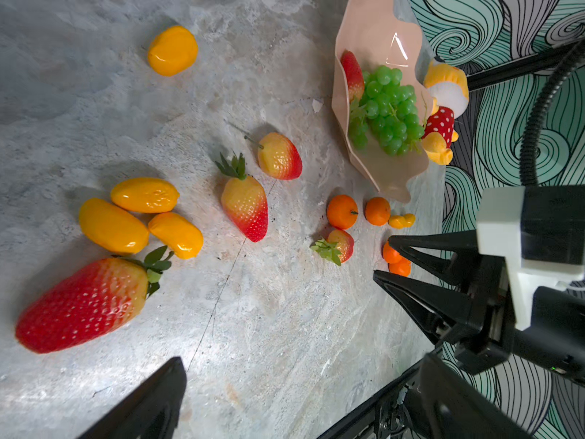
The camera's distance to point x=476, y=363 comes out to 17.8 cm.
The direct distance between point x=358, y=420 and point x=89, y=172 works out to 45.5 cm.
Of point x=153, y=95 and point x=358, y=420, nearest the camera position is point x=153, y=95.
For point x=178, y=324 versus point x=489, y=197, the deeper object is point x=178, y=324.
